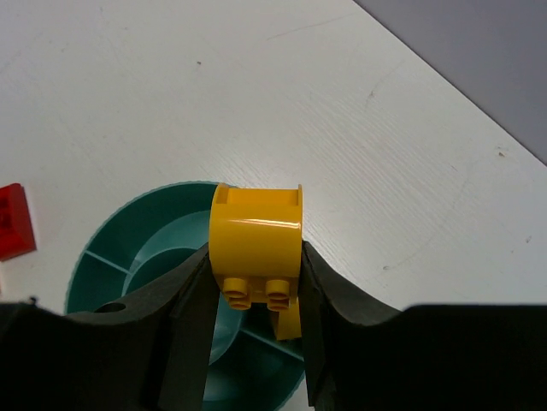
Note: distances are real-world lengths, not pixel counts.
pixel [472, 199]–pixel [472, 256] distance - 0.051 m
pixel [32, 120] or pixel [267, 195] farther away - pixel [32, 120]
viewer distance to pixel [472, 256] - 0.291 m
